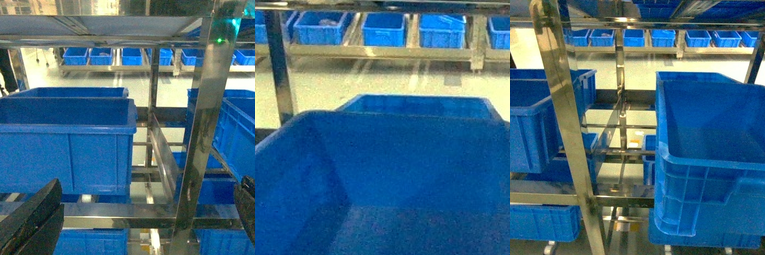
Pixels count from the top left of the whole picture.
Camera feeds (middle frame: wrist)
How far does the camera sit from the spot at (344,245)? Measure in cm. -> About 63 cm
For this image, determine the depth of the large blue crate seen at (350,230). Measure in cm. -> About 67 cm
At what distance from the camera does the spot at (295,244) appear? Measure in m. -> About 0.63 m
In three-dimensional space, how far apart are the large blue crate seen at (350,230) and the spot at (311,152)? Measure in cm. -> About 14 cm
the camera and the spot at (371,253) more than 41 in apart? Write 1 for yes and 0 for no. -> 0
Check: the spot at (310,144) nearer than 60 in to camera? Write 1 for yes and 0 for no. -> 1
